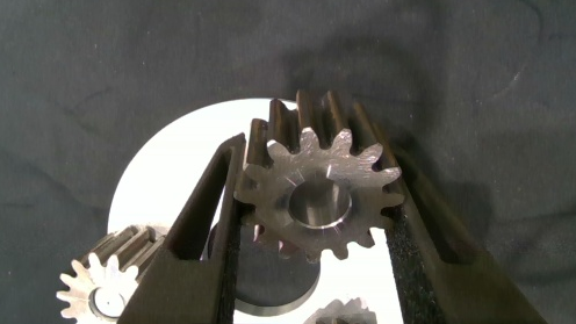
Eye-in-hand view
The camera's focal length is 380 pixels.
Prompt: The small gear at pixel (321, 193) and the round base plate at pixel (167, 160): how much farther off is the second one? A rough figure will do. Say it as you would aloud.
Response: Two inches.

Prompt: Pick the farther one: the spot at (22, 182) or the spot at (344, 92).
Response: The spot at (22, 182).

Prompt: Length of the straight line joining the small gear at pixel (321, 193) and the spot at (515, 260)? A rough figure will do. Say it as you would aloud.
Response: Four inches.

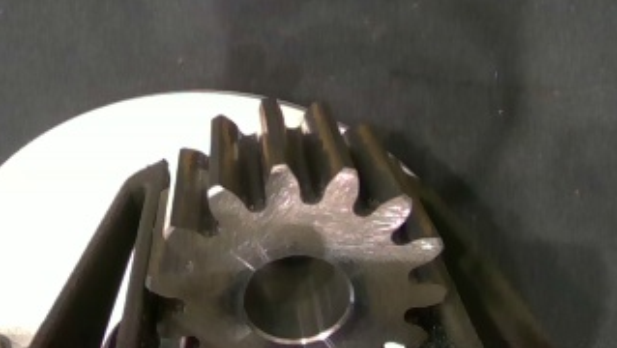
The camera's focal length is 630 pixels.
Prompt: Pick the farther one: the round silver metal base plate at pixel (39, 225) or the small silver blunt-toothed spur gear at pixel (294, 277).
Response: The round silver metal base plate.

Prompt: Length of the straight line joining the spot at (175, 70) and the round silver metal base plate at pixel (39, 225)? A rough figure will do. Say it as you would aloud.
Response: Two inches.

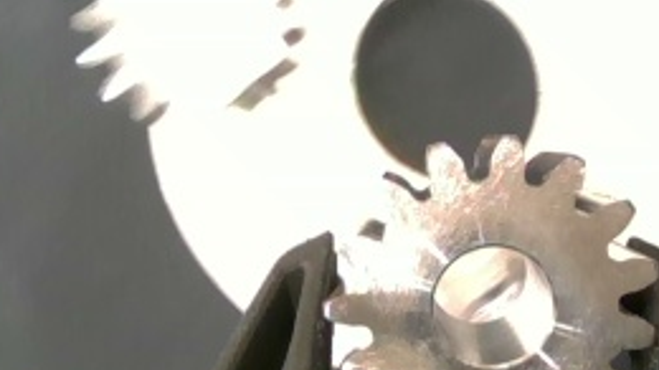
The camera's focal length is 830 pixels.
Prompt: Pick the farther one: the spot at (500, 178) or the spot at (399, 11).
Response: The spot at (399, 11).

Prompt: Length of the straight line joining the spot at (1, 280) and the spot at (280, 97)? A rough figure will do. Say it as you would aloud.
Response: Four inches.

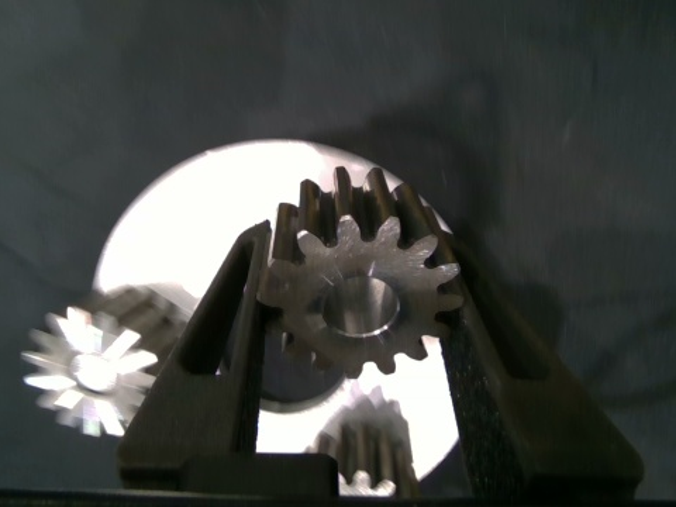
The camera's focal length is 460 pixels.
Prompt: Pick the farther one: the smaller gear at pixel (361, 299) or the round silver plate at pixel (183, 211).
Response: The round silver plate.

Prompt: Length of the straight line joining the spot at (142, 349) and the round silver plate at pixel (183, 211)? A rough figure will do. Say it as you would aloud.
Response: Two inches.

